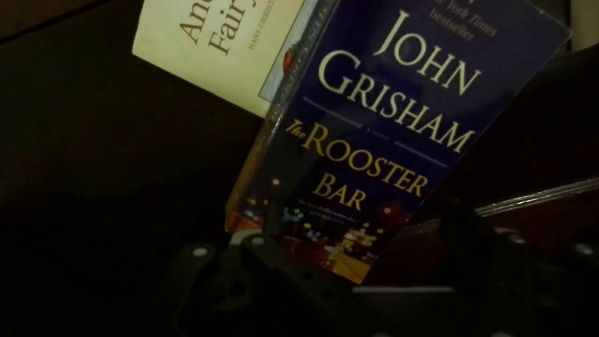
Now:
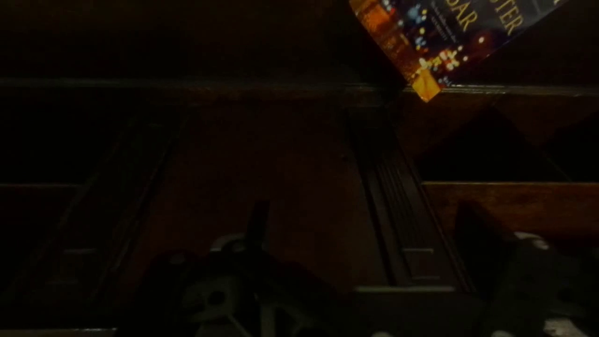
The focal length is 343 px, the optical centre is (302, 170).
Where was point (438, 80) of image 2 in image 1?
[361, 258]
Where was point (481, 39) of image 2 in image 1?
[387, 210]
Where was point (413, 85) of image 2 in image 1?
[334, 270]
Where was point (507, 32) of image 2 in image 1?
[415, 193]
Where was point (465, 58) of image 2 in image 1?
[380, 230]
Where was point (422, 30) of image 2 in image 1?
[307, 225]
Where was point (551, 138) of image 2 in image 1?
[572, 241]
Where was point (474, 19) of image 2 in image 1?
[364, 196]
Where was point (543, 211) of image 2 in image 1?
out of view
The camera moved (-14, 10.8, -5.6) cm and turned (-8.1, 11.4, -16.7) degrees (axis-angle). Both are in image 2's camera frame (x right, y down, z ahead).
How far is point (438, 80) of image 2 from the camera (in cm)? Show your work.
Match in image 1: (361, 258)
Lens distortion: small
With the camera's turn undone = (361, 258) rotated by (8.1, -11.4, 16.7) degrees = (273, 211)
Disparity in x = 273 - 438 = -165 px
Pixels from centre = 273 - 302 = -29 px
Depth = (focal length * move right - pixels from centre * move ahead) / disparity = (343 * (-14) - (-29) * (-5.6)) / (-165) = (-4802 - 162.4) / (-165) = -4964.4 / (-165) = 30.1 cm
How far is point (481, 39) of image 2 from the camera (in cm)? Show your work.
Match in image 1: (387, 210)
Lens distortion: small
With the camera's turn undone = (387, 210) rotated by (8.1, -11.4, 16.7) degrees = (310, 174)
Disparity in x = 310 - 481 = -171 px
Pixels from centre = 310 - 302 = 8 px
Depth = (focal length * move right - pixels from centre * move ahead) / disparity = (343 * (-14) - 8 * (-5.6)) / (-171) = (-4802 - (-44.8)) / (-171) = -4757.2 / (-171) = 27.8 cm
